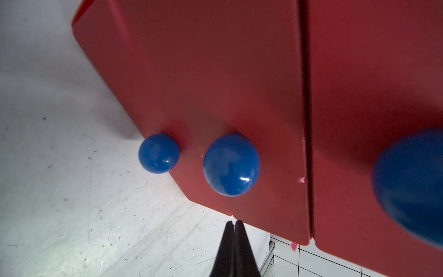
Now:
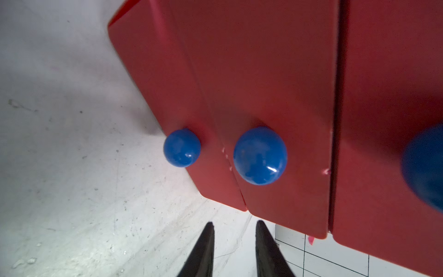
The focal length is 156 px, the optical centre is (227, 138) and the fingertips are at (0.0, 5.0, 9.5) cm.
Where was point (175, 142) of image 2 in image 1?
[151, 148]
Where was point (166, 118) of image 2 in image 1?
[142, 122]
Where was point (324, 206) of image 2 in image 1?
[304, 214]
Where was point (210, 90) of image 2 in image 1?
[179, 93]
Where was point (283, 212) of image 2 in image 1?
[266, 219]
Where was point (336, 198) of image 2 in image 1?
[314, 207]
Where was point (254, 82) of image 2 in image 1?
[222, 85]
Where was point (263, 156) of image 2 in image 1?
[234, 166]
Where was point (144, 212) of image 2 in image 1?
[122, 220]
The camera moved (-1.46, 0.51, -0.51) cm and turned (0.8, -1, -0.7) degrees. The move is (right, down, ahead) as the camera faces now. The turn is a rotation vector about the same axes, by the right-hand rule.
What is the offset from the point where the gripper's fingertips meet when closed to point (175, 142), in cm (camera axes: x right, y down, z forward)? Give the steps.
In image 1: (151, 148)
Lens distortion: small
Without the rotation = (151, 148) rotated by (-0.8, 1, 0.7) degrees = (154, 149)
Parallax in x = 154 - 175 = -21 px
Pixels from centre = 154 - 227 = -73 px
Depth = (focal length * move right - pixels from centre * move ahead) / parallax = (156 * (-1.46) - (-73) * (-0.51)) / (-21) = (-227.76 - 37.23) / (-21) = -264.99 / (-21) = 12.6 cm
Right of the camera = (x - centre x) * depth / focal length = (175 - 227) * 12.6 / 156 = -4.2 cm
Down from the camera = (y - centre y) * depth / focal length = (142 - 138) * 12.6 / 156 = 0.3 cm
From the fingertips = (right, down, depth) - fingertips = (-4.2, 0.3, 12.6) - (0.0, 5.0, 9.5) = (-4.2, -4.7, 3.1) cm
Between the fingers? no
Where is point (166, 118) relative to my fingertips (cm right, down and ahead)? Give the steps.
In image 1: (142, 122)
Lens distortion: small
Without the rotation = (142, 122) rotated by (-0.8, 1, 0.7) degrees = (146, 123)
Parallax in x = 146 - 166 = -20 px
Pixels from centre = 146 - 227 = -81 px
Depth = (focal length * move right - pixels from centre * move ahead) / parallax = (156 * (-1.46) - (-81) * (-0.51)) / (-20) = (-227.76 - 41.31) / (-20) = -269.07 / (-20) = 13.5 cm
Right of the camera = (x - centre x) * depth / focal length = (166 - 227) * 13.5 / 156 = -5.3 cm
Down from the camera = (y - centre y) * depth / focal length = (118 - 138) * 13.5 / 156 = -1.7 cm
From the fingertips = (right, down, depth) - fingertips = (-5.3, -1.7, 13.5) - (0.0, 5.0, 9.5) = (-5.3, -6.7, 4.0) cm
Between the fingers? no
